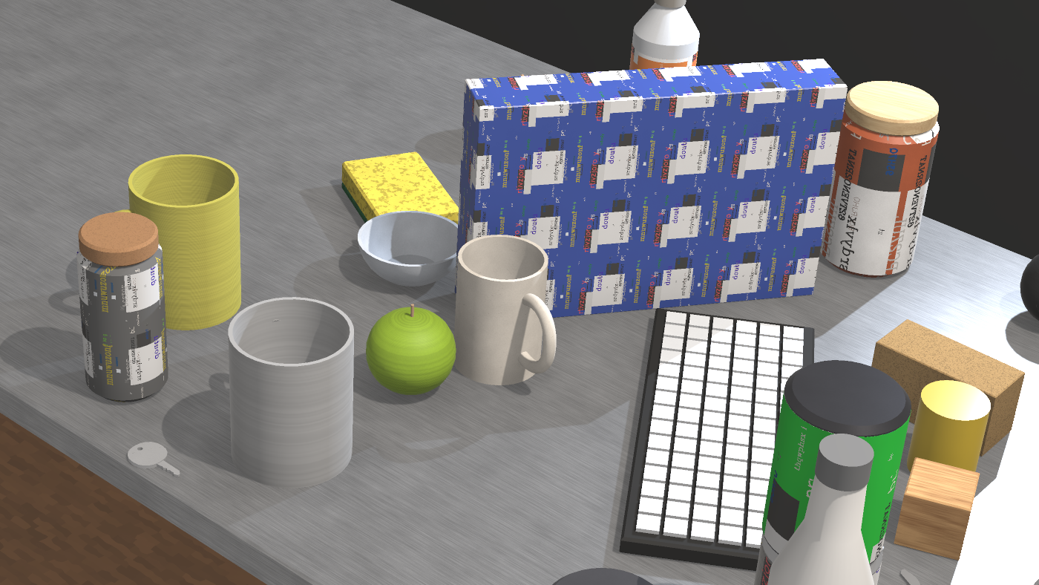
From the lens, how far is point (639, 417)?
143.2 cm

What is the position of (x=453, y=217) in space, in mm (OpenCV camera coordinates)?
(-57, -65, 1653)

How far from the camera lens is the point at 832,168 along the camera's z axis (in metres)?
1.552

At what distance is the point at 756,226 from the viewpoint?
5.131ft

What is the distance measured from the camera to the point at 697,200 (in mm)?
1536

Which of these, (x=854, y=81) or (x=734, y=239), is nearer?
(x=734, y=239)

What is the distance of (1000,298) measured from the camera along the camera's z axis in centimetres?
163.2

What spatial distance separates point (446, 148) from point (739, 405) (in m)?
0.481

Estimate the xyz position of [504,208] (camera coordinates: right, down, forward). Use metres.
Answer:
(-0.012, -0.066, 1.494)

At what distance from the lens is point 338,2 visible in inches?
81.48

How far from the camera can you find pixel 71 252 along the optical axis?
1.604m

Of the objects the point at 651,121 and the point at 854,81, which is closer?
the point at 651,121

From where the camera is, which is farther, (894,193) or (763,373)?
(894,193)

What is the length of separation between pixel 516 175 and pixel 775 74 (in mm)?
227

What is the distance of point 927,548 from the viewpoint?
1.334 m

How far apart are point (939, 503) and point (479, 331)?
14.50 inches

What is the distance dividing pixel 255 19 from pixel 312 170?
0.335 m
